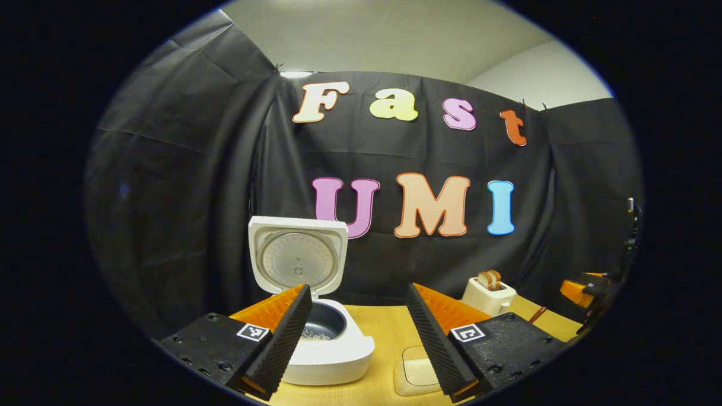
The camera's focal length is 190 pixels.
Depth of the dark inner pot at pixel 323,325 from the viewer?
Around 0.417 m.
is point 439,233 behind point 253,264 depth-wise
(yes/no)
yes
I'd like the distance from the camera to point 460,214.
About 0.714 m from the camera.
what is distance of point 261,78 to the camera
Looks like 0.682 m.
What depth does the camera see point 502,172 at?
The camera is 0.694 m from point 502,172.
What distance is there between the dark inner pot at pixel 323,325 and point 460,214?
I'd say 0.685 m.
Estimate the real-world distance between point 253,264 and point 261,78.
About 0.997 m.
